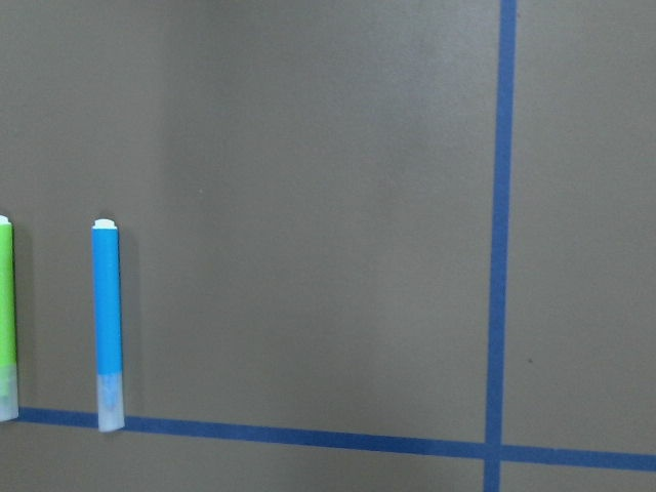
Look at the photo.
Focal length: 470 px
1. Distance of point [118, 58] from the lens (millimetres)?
317
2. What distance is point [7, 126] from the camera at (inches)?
12.7
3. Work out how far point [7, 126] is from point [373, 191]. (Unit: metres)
0.253
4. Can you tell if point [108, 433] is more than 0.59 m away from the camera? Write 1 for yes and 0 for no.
0
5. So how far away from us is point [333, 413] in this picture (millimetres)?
301
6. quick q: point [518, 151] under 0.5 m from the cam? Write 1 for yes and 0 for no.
1
